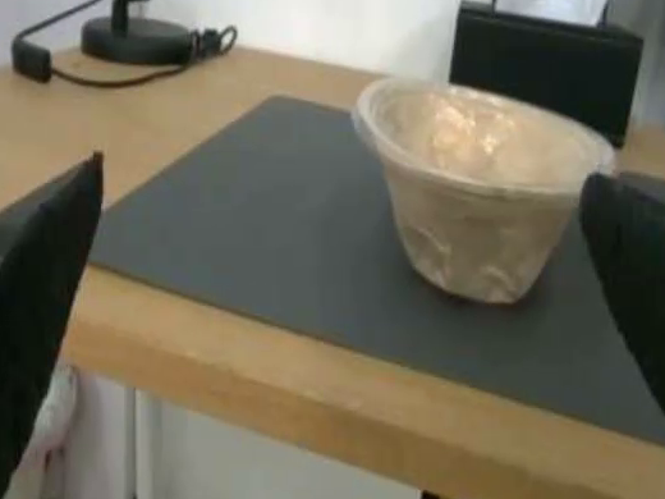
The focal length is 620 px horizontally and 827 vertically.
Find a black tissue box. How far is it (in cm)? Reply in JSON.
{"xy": [572, 69], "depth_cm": 68.1}
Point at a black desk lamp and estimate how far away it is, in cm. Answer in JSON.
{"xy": [120, 37], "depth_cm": 75.7}
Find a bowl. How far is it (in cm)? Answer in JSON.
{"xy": [469, 236], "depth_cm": 31.5}
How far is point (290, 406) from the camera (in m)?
0.28
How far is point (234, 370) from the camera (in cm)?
28.6
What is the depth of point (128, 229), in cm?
38.4
